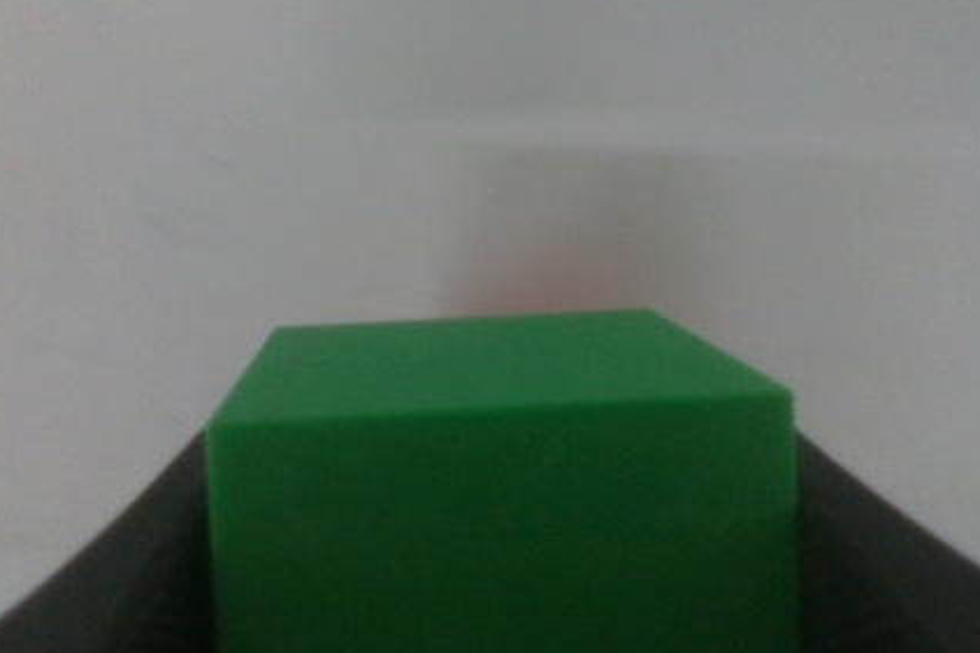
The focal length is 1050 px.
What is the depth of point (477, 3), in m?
0.259
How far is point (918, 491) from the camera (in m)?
0.261
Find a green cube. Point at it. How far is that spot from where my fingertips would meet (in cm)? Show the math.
Where the fingertips would meet: pixel (513, 492), depth ≈ 11.9 cm
Green cube: pixel (502, 482), depth ≈ 9.6 cm
Forward = object depth - fingertip depth = 9.6 - 11.9 = -2.3 cm
Right of the fingertips ≈ -0.2 cm
Down from the fingertips ≈ -0.7 cm
Straight-line distance = √(forward² + right² + down²) = √((-2.3)² + (-0.2)² + (-0.7)²) = 2.4 cm
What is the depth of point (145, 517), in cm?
9.5
